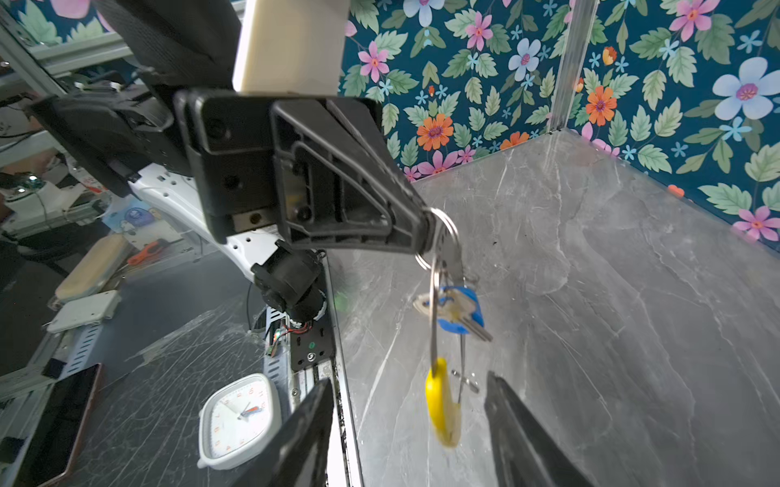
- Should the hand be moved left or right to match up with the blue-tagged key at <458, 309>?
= right
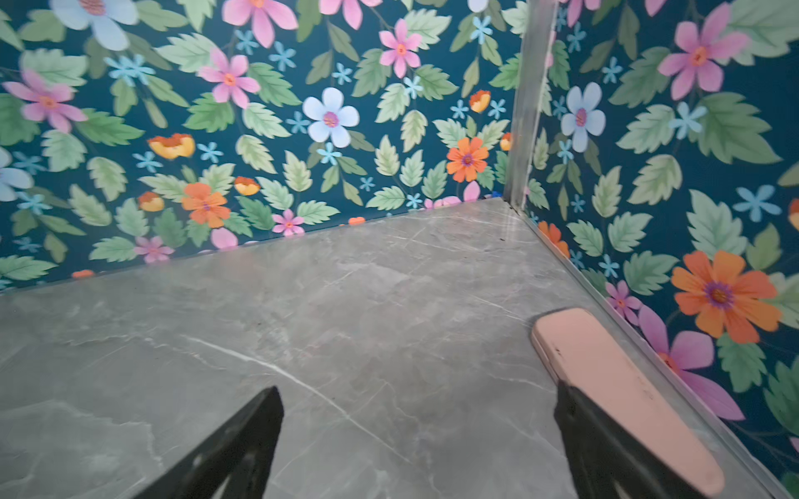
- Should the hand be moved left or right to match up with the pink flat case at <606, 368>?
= right
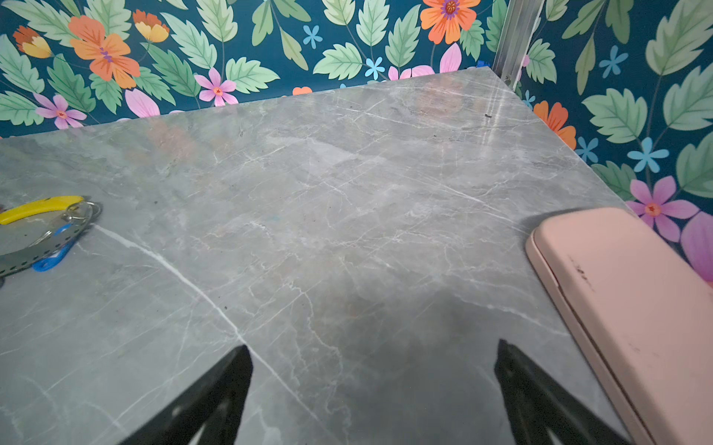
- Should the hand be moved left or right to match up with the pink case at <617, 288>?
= right
